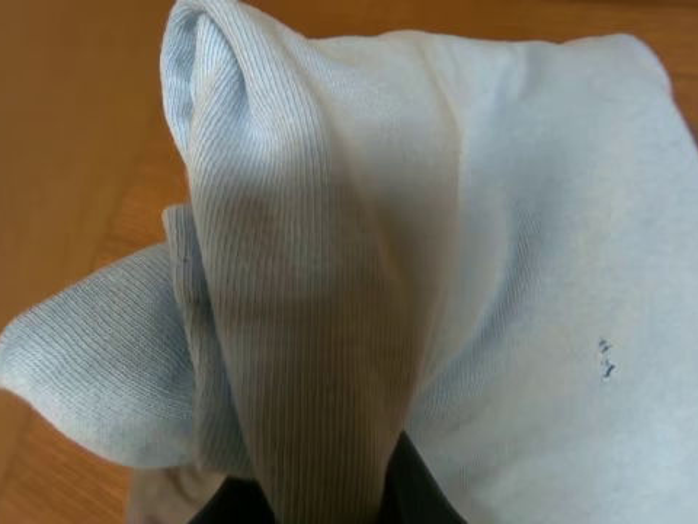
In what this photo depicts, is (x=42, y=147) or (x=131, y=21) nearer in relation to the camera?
(x=42, y=147)

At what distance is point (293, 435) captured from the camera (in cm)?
6.9

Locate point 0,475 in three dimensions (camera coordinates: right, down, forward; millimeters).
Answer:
(-300, 184, 393)

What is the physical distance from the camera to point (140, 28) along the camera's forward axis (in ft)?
1.274

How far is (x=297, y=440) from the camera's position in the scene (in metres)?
0.069

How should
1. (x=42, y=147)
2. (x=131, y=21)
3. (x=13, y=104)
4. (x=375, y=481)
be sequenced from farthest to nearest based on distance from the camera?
(x=131, y=21) > (x=42, y=147) > (x=13, y=104) > (x=375, y=481)

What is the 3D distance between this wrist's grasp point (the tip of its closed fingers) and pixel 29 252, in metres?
0.376

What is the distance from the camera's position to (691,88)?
301 mm

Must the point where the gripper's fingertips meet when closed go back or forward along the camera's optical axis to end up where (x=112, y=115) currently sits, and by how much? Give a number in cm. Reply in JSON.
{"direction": "forward", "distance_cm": 29.8}

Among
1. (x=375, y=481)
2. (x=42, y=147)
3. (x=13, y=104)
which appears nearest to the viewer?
(x=375, y=481)

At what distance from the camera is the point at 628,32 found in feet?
1.050

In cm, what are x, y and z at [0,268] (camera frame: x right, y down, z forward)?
(-26.8, 0.5, 35.2)

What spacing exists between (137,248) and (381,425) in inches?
14.73

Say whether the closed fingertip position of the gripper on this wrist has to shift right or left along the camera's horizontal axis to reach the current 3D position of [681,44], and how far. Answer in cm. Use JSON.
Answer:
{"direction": "right", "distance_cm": 21.8}

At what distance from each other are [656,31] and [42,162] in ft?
1.467

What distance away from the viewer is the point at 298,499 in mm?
66

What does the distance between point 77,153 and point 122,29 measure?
0.351ft

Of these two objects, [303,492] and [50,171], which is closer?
[303,492]

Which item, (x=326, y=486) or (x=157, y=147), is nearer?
(x=326, y=486)

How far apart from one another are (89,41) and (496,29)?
1.015ft

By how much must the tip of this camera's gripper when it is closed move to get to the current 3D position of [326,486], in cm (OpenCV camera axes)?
(0.1, -0.2, -2.9)

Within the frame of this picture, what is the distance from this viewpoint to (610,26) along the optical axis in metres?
0.324

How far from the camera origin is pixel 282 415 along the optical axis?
0.070 meters

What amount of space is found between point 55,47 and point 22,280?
182mm

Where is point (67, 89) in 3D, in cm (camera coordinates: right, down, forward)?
(-21.6, -13.3, 35.4)

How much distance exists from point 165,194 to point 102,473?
232mm

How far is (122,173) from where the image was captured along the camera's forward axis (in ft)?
1.367
